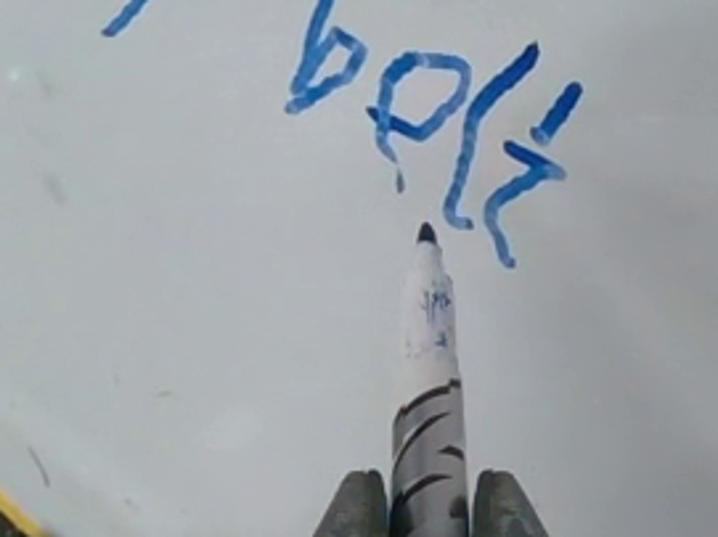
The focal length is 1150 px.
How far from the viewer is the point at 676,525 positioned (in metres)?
0.222

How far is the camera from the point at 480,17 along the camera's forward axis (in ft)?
0.671

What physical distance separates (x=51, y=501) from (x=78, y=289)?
86 millimetres

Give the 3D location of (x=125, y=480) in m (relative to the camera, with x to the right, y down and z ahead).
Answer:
(-0.065, 0.060, 0.330)

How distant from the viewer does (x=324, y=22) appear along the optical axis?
0.740 feet

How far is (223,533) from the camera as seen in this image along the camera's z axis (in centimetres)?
31.3

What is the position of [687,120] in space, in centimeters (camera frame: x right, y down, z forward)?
(5.5, -2.5, 18.9)

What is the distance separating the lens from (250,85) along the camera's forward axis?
0.795 ft

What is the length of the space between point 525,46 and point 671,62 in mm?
27

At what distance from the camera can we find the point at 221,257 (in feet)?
0.882

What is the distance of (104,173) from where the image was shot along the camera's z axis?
28.1 cm

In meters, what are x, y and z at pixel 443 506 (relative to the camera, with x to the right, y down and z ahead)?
(0.010, 0.027, 0.126)

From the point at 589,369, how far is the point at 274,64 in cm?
8.8

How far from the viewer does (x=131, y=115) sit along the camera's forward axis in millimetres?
267

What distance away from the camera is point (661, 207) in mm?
198

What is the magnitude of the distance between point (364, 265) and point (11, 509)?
0.189 metres
